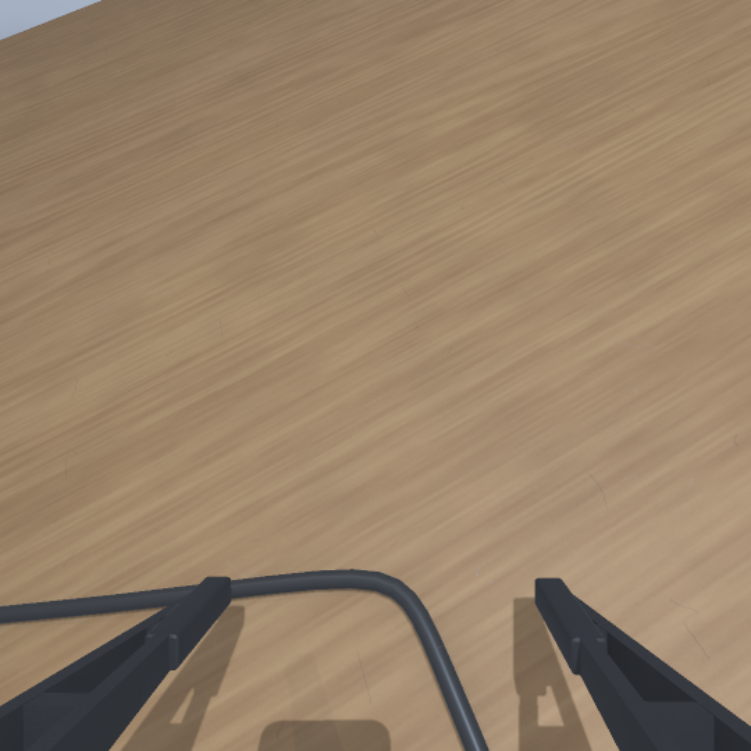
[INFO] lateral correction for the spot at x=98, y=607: Left.
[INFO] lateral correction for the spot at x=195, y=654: Left.
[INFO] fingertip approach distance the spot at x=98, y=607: 0.031 m.
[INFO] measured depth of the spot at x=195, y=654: 0.165 m.
